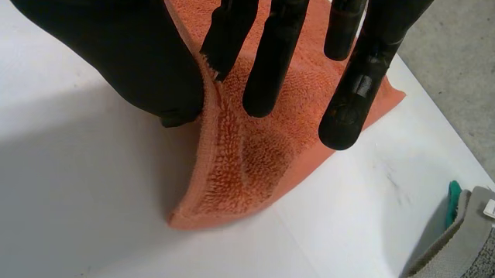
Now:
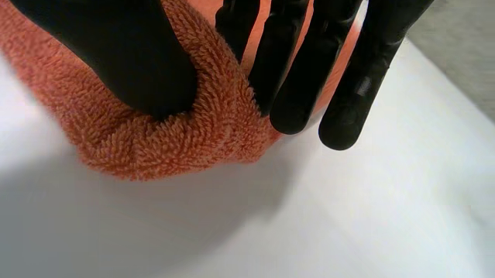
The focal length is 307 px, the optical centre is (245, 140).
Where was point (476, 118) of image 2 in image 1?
[428, 107]
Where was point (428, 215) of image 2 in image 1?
[343, 170]
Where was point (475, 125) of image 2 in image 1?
[423, 113]
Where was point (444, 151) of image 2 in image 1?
[380, 124]
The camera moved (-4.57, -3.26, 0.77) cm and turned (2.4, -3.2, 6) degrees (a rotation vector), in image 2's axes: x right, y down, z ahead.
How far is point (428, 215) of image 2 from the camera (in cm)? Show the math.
Same point in image 1: (343, 170)
Lens distortion: small
With the camera's turn undone = (343, 170) rotated by (-2.4, 3.2, -6) degrees = (366, 172)
Parallax in x = 366 - 428 = -62 px
Pixels from centre = 366 - 245 = 121 px
Depth = (focal length · move right - pixels from centre · move ahead) / parallax = (307 · (-4.57) - 121 · 0.77) / (-62) = (-1402.99 - 93.17) / (-62) = -1496.16 / (-62) = 24.1 cm
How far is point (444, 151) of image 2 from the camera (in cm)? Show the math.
Same point in image 1: (380, 124)
Lens distortion: small
With the camera's turn undone = (380, 124) rotated by (-2.4, 3.2, -6) degrees = (399, 121)
Parallax in x = 399 - 444 = -45 px
Pixels from centre = 399 - 245 = 154 px
Depth = (focal length · move right - pixels from centre · move ahead) / parallax = (307 · (-4.57) - 154 · 0.77) / (-45) = (-1402.99 - 118.58) / (-45) = -1521.57 / (-45) = 33.8 cm
